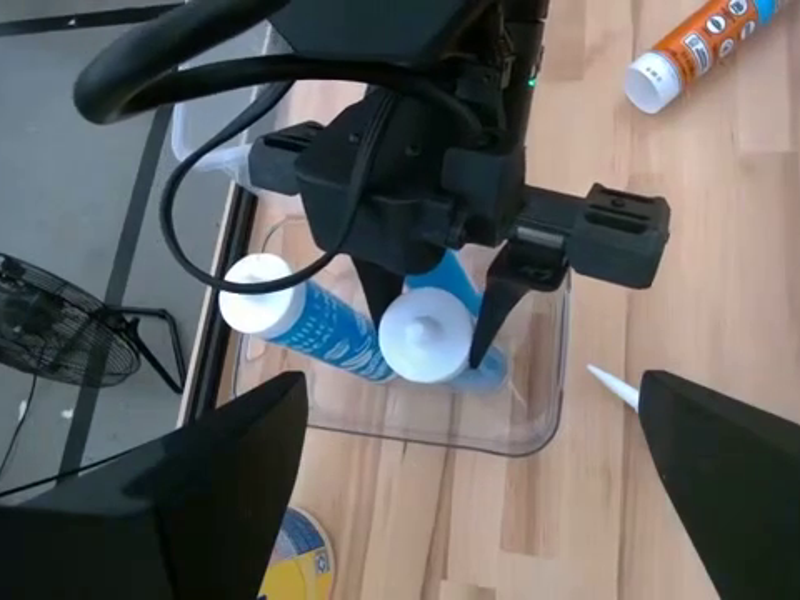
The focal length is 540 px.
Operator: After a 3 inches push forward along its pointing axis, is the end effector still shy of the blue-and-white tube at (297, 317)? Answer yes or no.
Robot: Yes
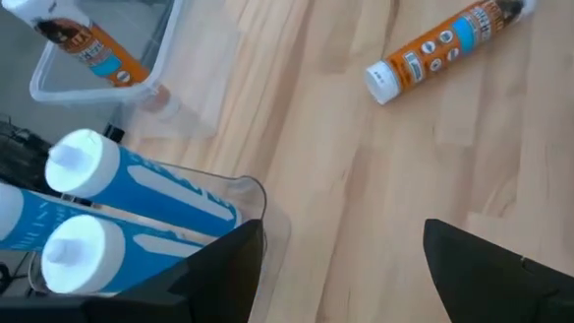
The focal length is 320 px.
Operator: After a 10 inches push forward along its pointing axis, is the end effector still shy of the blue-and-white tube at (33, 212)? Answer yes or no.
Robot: No
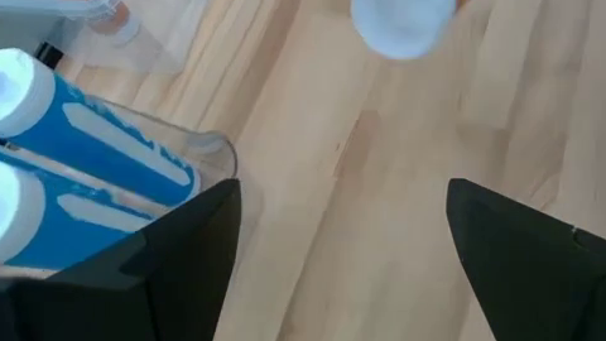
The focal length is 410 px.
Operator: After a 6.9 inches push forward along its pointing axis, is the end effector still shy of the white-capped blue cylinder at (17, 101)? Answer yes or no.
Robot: No
